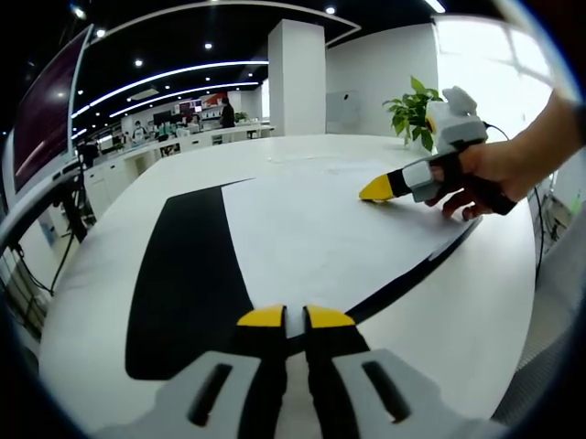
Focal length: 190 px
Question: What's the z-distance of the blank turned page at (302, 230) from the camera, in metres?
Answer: 0.202 metres.

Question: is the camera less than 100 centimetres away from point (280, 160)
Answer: Yes.

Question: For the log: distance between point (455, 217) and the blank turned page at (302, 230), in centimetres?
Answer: 21.4 centimetres.

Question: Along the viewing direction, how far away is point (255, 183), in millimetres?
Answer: 330 millimetres.

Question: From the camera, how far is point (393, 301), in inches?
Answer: 4.8 inches.

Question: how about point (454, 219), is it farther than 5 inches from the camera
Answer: Yes.

